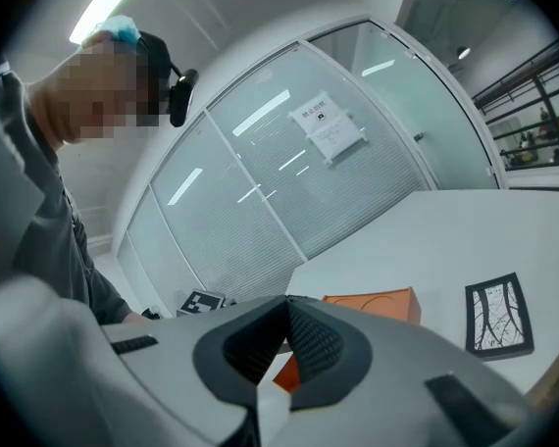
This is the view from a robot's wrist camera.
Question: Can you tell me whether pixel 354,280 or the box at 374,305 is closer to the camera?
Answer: box at 374,305

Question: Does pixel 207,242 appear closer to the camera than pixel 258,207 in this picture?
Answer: no

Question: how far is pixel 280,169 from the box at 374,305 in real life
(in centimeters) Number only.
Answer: 98.5

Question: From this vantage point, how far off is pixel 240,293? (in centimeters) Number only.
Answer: 128.7

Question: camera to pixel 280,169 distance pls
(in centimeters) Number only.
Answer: 103.8

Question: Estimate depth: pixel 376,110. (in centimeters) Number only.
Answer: 79.0

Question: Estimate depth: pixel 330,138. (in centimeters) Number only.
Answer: 90.6

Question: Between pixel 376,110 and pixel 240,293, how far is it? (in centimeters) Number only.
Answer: 188.3

